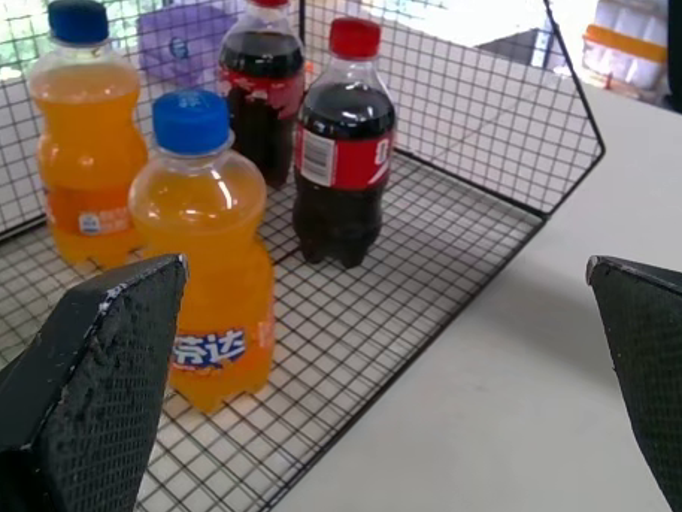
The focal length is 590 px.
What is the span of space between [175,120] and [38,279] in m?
0.195

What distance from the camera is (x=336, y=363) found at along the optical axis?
1.063ft

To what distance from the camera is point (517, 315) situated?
0.362 meters

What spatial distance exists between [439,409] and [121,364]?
9.89 inches

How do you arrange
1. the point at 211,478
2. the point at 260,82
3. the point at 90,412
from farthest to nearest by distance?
the point at 260,82, the point at 211,478, the point at 90,412

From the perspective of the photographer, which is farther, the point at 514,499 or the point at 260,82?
the point at 260,82

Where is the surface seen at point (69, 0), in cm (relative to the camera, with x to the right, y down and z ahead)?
(-13.5, -12.7, 28.2)

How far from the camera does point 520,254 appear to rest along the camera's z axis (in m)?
0.412

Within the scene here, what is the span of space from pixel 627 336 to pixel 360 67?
0.255 m

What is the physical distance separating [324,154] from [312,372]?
11.9cm

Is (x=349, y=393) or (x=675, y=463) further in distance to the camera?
(x=349, y=393)

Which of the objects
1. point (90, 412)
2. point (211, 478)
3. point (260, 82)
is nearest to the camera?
point (90, 412)

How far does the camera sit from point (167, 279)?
91 mm

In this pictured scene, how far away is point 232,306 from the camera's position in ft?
0.824

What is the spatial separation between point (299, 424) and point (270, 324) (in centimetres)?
5.3

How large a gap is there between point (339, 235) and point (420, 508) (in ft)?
0.530

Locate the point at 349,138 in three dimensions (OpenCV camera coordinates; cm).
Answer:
(0.5, -6.5, 32.1)

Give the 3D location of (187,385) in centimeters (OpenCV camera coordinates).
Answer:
(-7.1, 6.0, 27.5)

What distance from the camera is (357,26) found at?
12.13 inches

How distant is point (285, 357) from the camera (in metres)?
0.324

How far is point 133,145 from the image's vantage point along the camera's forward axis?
0.324 meters

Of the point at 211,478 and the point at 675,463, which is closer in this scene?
the point at 675,463

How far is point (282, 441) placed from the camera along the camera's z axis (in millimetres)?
284
